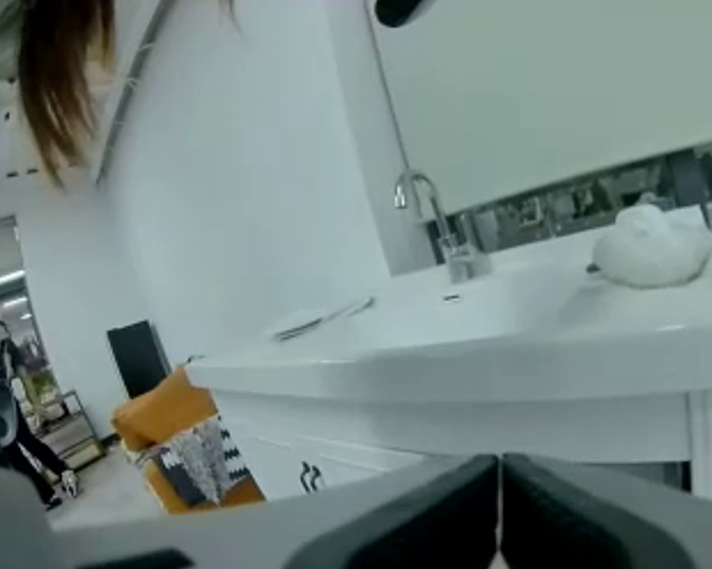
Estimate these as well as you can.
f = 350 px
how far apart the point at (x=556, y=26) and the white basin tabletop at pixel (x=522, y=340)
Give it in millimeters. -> 854 millimeters
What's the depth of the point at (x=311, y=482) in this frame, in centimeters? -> 60.2 centimeters
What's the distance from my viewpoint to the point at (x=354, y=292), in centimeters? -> 109.2 centimeters
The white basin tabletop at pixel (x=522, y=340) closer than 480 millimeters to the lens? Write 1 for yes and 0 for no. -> 1
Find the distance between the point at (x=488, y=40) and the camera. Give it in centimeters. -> 75.8 centimeters
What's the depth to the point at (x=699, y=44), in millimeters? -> 396 millimeters
